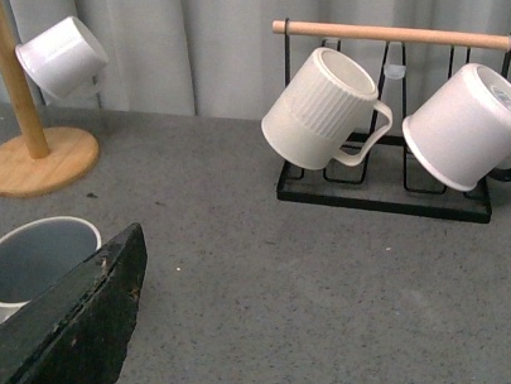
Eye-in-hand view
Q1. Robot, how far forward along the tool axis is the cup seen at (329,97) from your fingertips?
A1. 13.0 inches

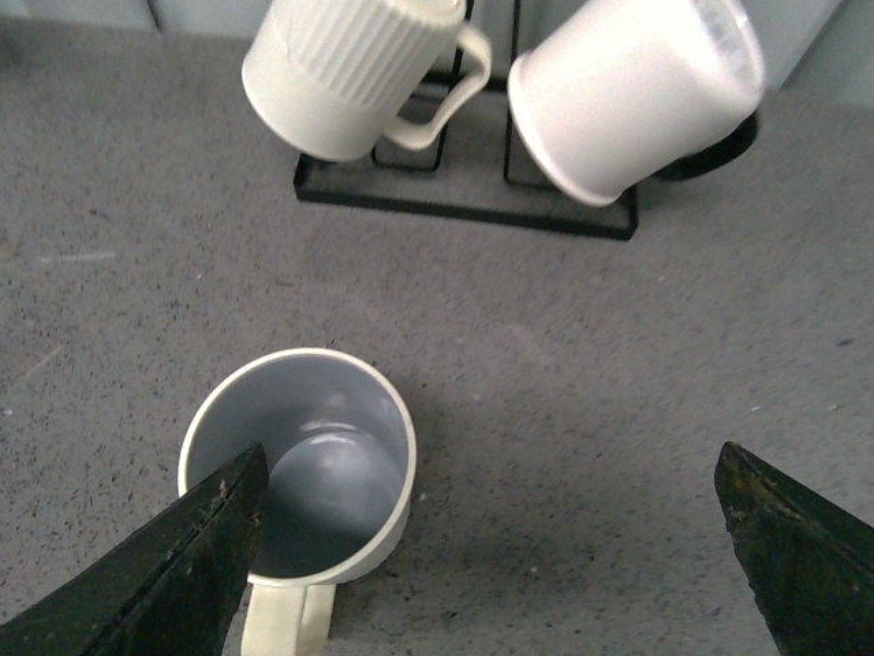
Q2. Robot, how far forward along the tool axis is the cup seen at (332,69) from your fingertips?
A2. 7.9 inches

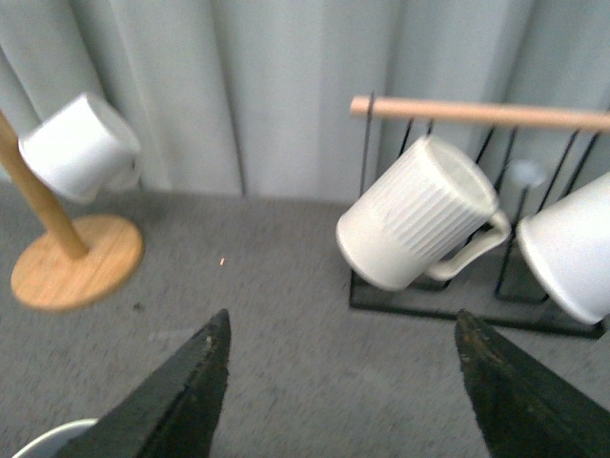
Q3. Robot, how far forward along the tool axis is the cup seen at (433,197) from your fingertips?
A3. 5.9 inches

